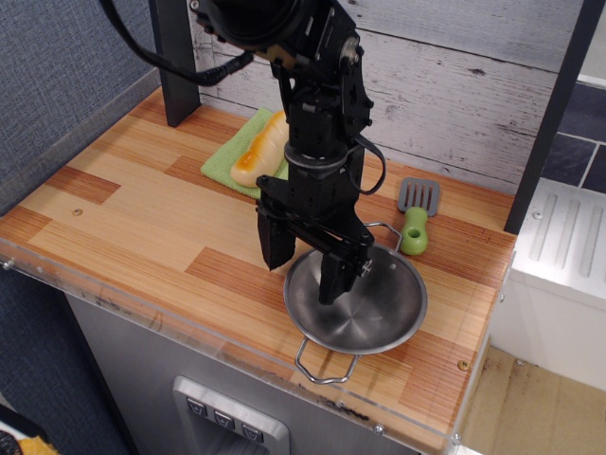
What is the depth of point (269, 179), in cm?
41.2
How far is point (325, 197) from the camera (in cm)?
36.9
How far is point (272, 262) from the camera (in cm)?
43.0
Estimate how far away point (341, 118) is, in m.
0.332
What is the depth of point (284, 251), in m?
0.435
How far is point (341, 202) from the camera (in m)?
0.386
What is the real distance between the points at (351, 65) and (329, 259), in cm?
12.5
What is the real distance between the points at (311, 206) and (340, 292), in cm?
7.4
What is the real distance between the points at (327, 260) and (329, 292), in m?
0.027
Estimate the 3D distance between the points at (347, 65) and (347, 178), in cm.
8.8
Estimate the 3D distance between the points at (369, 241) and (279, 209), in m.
0.083
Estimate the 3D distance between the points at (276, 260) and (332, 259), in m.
0.072
